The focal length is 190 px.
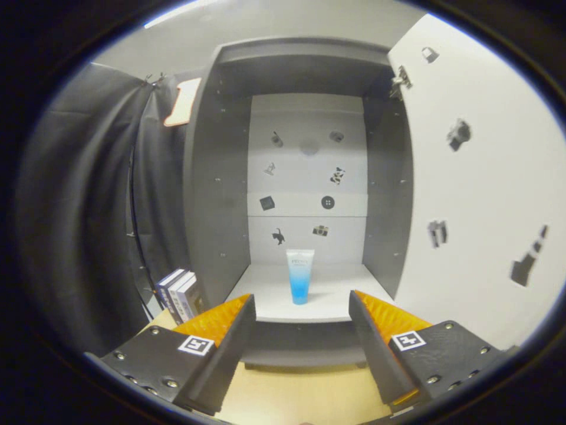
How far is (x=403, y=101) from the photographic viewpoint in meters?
0.248

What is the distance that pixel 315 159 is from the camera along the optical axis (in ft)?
1.770

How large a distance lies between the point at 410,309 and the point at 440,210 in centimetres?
20.2

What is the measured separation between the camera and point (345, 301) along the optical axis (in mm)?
337

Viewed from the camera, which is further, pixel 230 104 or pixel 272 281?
pixel 272 281

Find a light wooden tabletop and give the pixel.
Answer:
[298, 395]

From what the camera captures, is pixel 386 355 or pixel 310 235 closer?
pixel 386 355

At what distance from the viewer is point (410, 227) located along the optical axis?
28.5 cm

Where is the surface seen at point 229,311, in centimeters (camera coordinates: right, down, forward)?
(-3.9, 7.8, 11.4)

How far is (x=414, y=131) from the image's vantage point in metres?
0.241

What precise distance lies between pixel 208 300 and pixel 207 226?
147 millimetres

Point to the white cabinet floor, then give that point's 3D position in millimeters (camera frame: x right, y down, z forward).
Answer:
(327, 301), at (86, 205, 342)

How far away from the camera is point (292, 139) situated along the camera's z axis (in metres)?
0.537

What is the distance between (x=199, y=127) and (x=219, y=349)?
318mm

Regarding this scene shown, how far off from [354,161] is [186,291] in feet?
2.269

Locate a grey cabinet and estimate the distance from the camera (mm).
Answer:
(216, 177), 346 mm

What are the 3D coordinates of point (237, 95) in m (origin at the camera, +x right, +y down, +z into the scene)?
(-0.124, -0.341, 0.398)

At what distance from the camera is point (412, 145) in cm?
25.8

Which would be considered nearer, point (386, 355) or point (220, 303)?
point (386, 355)

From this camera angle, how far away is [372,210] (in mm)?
482
